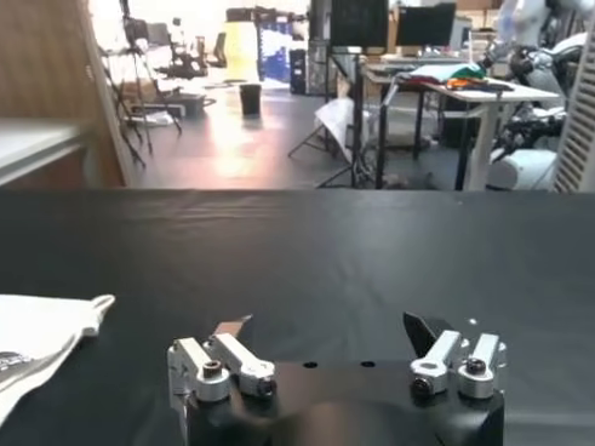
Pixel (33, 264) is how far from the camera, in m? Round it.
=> 0.48 m, roughly.
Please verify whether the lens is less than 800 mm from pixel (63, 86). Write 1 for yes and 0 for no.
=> 0
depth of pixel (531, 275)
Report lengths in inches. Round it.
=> The camera is 17 in from pixel (531, 275).
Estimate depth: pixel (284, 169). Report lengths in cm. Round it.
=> Depth: 322 cm.
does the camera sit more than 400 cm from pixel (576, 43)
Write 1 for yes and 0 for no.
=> 0
